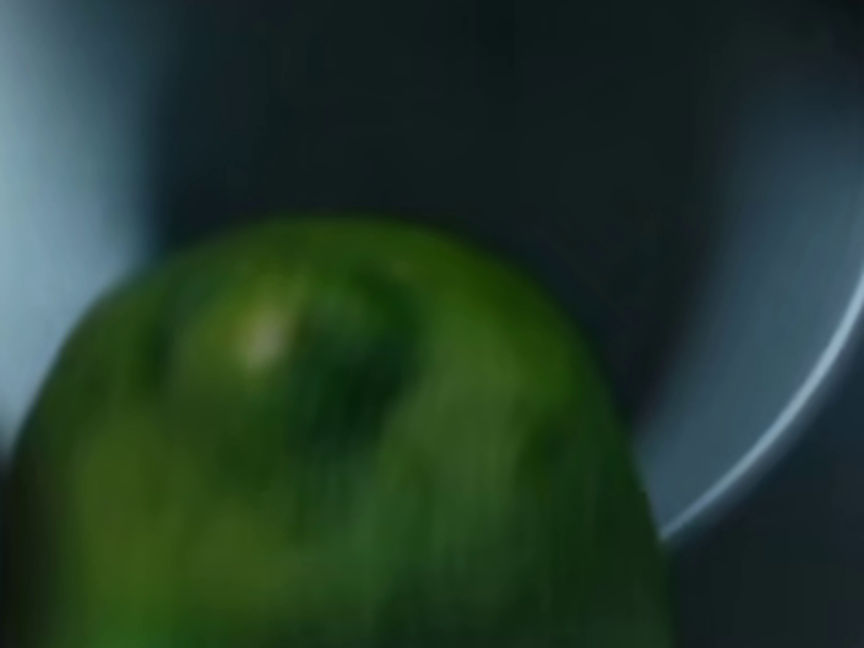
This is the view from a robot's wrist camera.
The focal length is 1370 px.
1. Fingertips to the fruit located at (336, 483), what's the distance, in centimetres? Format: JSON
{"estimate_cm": 2.0}
